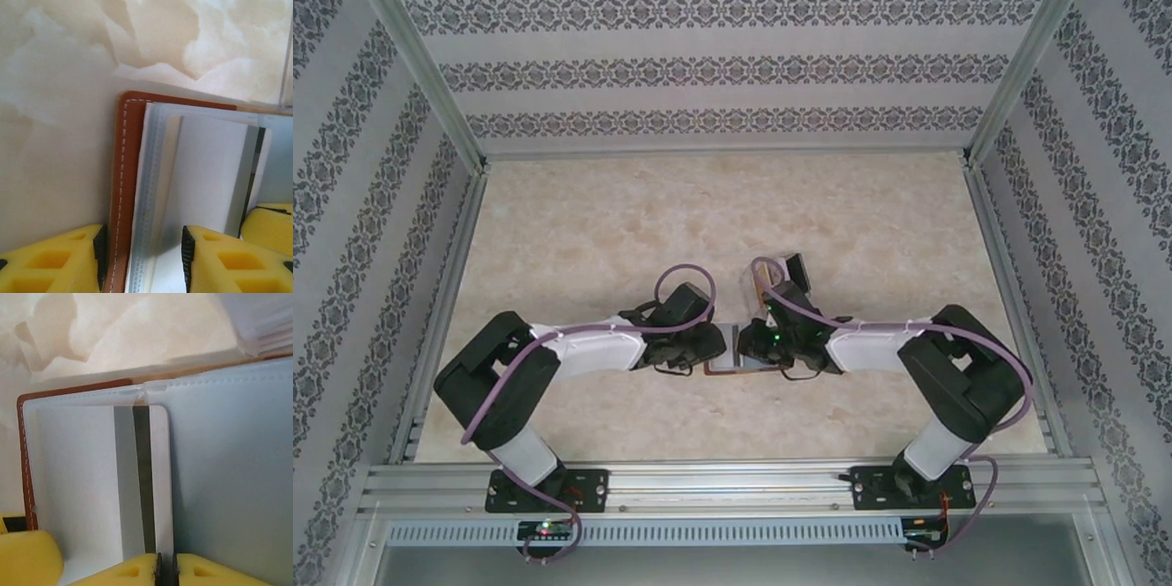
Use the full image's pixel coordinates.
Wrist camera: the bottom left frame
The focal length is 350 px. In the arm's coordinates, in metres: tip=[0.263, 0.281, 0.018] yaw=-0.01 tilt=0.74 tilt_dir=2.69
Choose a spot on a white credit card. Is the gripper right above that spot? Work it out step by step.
White credit card: at (159, 481)
Where the gripper would land: (188, 558)
Error right in the picture ≈ -0.001 m
Error up in the picture ≈ 0.025 m
Picture right, in the arm's axes = (cos(yaw), sin(yaw)) = (cos(-0.01), sin(-0.01)) = (1.000, -0.010)
Picture up, in the arm's axes = (-sin(yaw), cos(yaw)) = (0.010, 1.000)
Move = error right × picture right + error up × picture up = -0.001 × (1.000, -0.010) + 0.025 × (0.010, 1.000) = (-0.001, 0.025) m
Target = tip + move = (0.263, 0.281) + (-0.001, 0.025) = (0.262, 0.306) m
Distance to move = √((-0.001)² + 0.025²) = 0.025 m
Lined up (within 0.02 m)? 0.025 ≥ 0.02, so no
